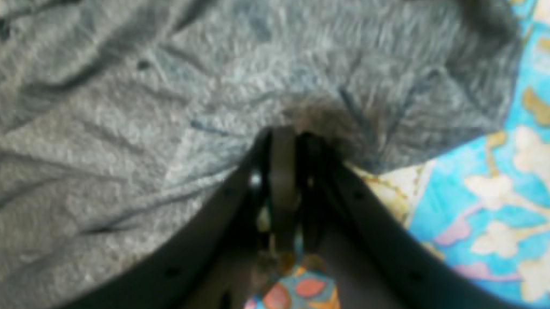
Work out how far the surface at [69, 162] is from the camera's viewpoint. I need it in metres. 0.199
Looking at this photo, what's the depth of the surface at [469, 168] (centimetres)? 10.6
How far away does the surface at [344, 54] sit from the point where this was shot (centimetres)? 11.8
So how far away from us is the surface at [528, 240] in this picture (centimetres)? 9.8
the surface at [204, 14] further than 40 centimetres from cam No
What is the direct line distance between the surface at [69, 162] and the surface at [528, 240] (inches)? 9.7
